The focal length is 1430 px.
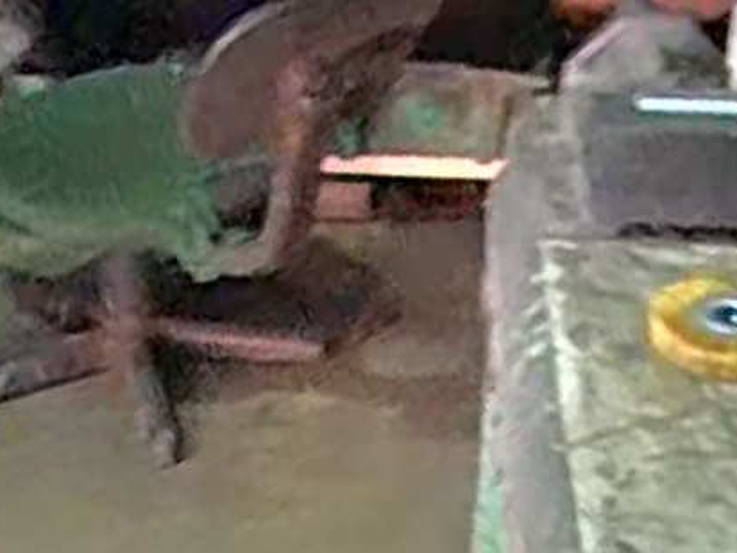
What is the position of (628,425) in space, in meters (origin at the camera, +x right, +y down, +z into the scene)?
(0.159, 0.091, 0.876)

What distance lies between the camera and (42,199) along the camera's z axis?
7.188ft

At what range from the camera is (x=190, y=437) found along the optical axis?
1.876 m

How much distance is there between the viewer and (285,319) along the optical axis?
6.597 ft

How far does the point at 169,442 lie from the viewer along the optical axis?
73.45 inches

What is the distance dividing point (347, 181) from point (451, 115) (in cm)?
21.8

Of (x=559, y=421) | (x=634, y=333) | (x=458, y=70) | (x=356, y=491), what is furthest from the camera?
(x=458, y=70)

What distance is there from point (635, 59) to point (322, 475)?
2.507ft

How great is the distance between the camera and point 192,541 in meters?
1.739

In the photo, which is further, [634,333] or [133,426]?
[133,426]

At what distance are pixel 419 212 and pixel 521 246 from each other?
1295 millimetres

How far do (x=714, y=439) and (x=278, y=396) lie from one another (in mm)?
1127

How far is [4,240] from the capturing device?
2200mm

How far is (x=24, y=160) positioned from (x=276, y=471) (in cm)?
68.9

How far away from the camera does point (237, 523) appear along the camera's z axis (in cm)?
176.0

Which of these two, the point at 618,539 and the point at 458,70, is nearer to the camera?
the point at 618,539

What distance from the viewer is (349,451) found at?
6.046 ft

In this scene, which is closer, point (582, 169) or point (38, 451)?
point (582, 169)

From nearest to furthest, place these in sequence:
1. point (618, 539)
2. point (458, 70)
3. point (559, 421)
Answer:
point (618, 539) < point (559, 421) < point (458, 70)

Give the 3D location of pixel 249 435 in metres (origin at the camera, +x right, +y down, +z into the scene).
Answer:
(-0.157, 0.211, 1.887)

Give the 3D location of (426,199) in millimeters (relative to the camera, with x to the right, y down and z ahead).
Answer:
(99, -131, 2444)

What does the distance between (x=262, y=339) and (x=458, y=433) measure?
0.332 metres

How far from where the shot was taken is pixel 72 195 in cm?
217.9
